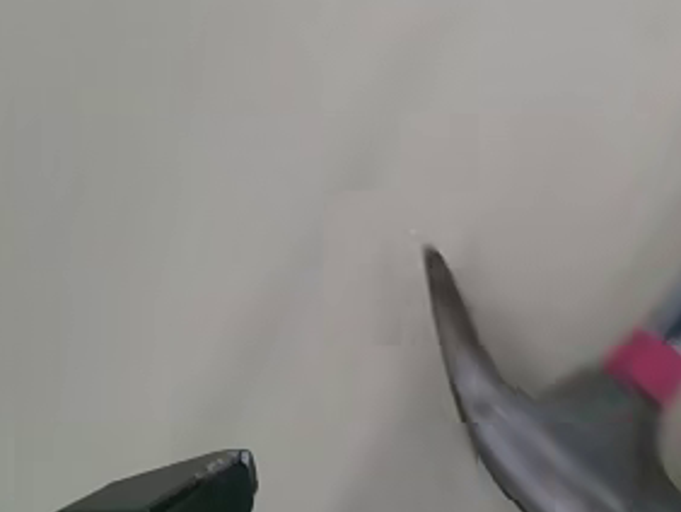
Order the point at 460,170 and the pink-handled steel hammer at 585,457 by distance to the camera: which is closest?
The closer one is the pink-handled steel hammer at 585,457.
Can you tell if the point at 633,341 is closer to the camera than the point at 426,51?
yes
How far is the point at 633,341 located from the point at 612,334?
0.6 in or so.
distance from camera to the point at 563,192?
Somewhere near 6.5 in.
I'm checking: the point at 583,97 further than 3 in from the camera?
yes
